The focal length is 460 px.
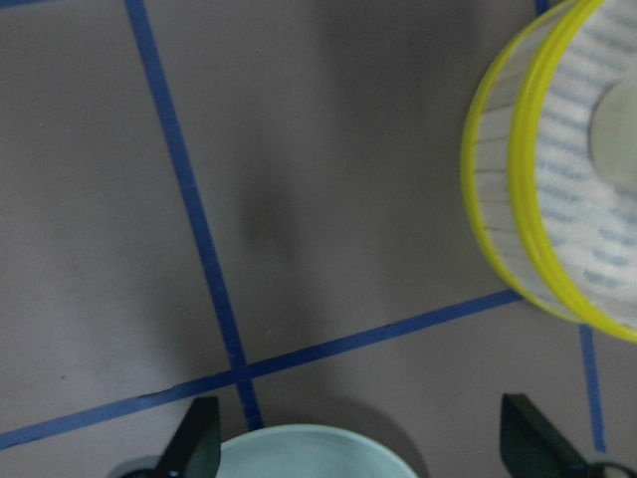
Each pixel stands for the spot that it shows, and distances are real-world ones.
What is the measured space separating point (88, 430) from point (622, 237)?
33.8cm

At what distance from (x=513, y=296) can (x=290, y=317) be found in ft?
0.500

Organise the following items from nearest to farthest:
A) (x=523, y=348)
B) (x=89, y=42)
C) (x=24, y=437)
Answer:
(x=89, y=42)
(x=24, y=437)
(x=523, y=348)

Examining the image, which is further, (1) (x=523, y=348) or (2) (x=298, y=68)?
(1) (x=523, y=348)

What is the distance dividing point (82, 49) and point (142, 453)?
239 millimetres

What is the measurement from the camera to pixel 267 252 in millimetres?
280

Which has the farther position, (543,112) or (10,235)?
(543,112)

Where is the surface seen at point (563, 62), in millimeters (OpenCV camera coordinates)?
(144, -105, 274)

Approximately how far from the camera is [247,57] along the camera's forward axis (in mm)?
263

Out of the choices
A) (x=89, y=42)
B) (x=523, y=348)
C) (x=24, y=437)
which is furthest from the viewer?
(x=523, y=348)

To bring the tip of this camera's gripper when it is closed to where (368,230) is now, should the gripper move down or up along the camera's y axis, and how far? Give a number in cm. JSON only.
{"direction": "up", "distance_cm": 6.3}

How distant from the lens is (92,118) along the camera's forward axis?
253mm

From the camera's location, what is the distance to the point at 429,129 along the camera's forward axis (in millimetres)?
288

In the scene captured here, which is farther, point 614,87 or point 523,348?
point 523,348

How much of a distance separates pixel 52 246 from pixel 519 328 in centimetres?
29.9

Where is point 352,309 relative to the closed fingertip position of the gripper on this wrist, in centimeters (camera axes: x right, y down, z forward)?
(0.7, -1.3, 13.4)

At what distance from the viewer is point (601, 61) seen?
0.279m

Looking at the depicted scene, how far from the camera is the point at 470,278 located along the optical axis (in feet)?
1.005

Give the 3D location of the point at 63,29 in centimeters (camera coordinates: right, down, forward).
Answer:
(-13.9, -11.2, 24.5)

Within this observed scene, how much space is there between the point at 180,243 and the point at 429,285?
15.9cm

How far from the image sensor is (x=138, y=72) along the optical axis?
10.02 inches

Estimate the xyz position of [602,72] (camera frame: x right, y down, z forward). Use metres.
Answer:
(0.171, -0.101, 0.280)

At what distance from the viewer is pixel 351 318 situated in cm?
29.6

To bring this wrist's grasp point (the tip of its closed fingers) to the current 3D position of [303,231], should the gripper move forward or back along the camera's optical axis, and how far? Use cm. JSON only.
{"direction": "forward", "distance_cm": 12.2}

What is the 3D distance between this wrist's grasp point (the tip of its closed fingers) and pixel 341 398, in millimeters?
149

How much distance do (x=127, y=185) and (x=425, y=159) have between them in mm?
179

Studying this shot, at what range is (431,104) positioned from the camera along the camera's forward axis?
286mm
